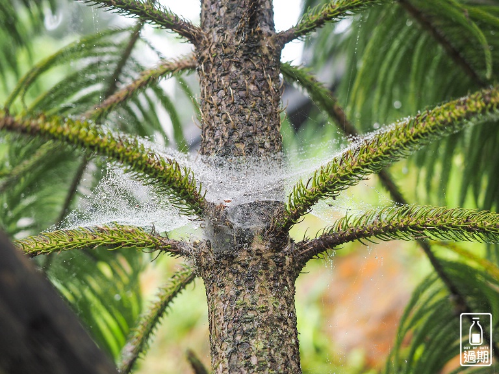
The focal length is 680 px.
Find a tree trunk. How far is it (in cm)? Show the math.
Location: (251, 305)
Edges: (234, 231), (261, 371)
Apparent span = sqrt((261 - 234)^2 + (371 - 231)^2) = 143 px
True span: about 11.9 cm
Distance from the camera = focal length * true span / apparent span = 680 * 11.9 / 143 = 56.6 cm
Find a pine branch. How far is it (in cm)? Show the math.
Location: (383, 174)
Edges: (287, 63), (470, 309)
Apparent span = sqrt((470 - 287)^2 + (309 - 63)^2) = 307 px
True span: about 35.1 cm
Distance from the camera = focal length * true span / apparent span = 680 * 35.1 / 307 = 77.7 cm
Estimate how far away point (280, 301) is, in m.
0.572
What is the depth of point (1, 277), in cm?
38.2
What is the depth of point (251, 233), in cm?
59.0
